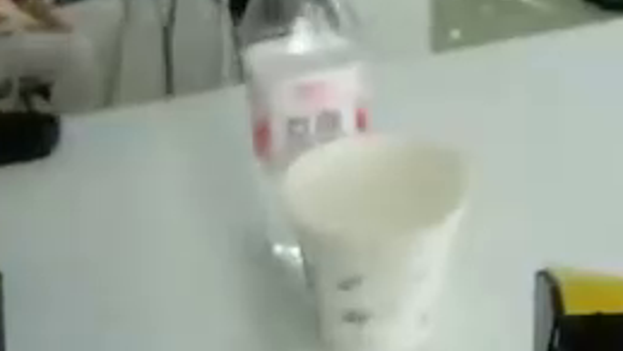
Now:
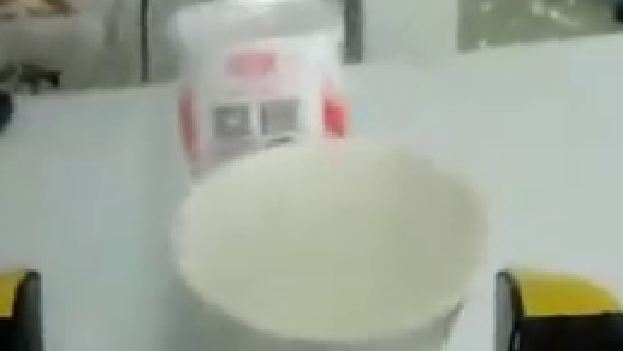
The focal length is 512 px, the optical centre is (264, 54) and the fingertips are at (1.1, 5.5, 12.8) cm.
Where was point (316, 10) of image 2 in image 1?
[353, 48]
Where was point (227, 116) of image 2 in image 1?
[295, 126]
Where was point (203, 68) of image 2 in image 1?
[275, 93]
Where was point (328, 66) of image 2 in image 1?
[358, 85]
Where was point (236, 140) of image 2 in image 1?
[301, 142]
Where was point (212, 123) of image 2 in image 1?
[285, 132]
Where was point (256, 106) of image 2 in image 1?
[313, 118]
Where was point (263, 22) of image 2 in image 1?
[317, 60]
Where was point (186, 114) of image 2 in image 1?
[261, 126]
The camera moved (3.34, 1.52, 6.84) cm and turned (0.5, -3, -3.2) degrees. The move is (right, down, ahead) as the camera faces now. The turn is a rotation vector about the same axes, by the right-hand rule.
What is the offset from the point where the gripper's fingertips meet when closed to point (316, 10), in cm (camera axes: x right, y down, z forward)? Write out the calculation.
Same point in image 1: (353, 48)
Lens distortion: small
Corrected for the turn = (353, 48) rotated by (-0.5, 3, 3.2) degrees = (381, 58)
Parallax in x = 381 − 316 = 65 px
Pixels from centre = 381 − 264 = 117 px
Depth = (focal length × move right − pixels from centre × move ahead) ÷ parallax = (512 × 3.34 − 117 × 6.84) ÷ 65 = (1710.08 − 800.28) ÷ 65 = 909.8 ÷ 65 = 14.0 cm
Right of the camera = (x − centre x) × depth ÷ focal length = (316 − 264) × 14.0 ÷ 512 = 1.4 cm
Down from the camera = (y − centre y) × depth ÷ focal length = (10 − 54) × 14.0 ÷ 512 = -1.2 cm
Offset = (right, down, depth) − fingertips = (1.4, -1.2, 14.0) − (1.1, 5.5, 12.8) = (0.3, -6.7, 1.2) cm
Would the fingertips close on that exact spot? no
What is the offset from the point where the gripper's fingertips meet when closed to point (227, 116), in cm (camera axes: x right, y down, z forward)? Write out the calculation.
Same point in image 1: (295, 126)
Lens distortion: small
Corrected for the turn = (295, 126) rotated by (-0.5, 3, 3.2) degrees = (318, 133)
Parallax in x = 318 − 227 = 91 px
Pixels from centre = 318 − 264 = 54 px
Depth = (focal length × move right − pixels from centre × move ahead) ÷ parallax = (512 × 3.34 − 54 × 6.84) ÷ 91 = (1710.08 − 369.36) ÷ 91 = 1340.72 ÷ 91 = 14.7 cm
Right of the camera = (x − centre x) × depth ÷ focal length = (227 − 264) × 14.7 ÷ 512 = -1.1 cm
Down from the camera = (y − centre y) × depth ÷ focal length = (116 − 54) × 14.7 ÷ 512 = 1.8 cm
Offset = (right, down, depth) − fingertips = (-1.1, 1.8, 14.7) − (1.1, 5.5, 12.8) = (-2.2, -3.7, 1.9) cm
Would the fingertips close on that exact spot? no
